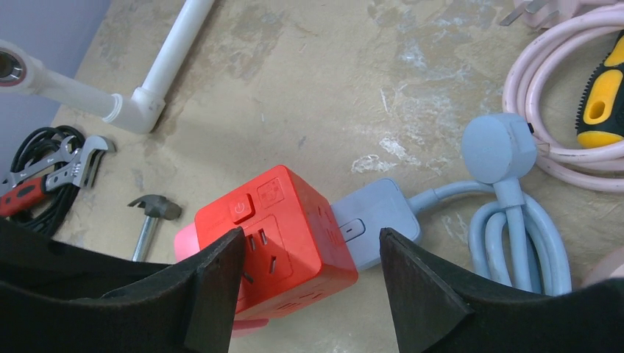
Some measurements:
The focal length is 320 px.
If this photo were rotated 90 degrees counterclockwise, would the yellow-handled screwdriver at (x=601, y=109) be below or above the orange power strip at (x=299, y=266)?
above
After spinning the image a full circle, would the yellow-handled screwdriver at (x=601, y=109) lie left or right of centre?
right
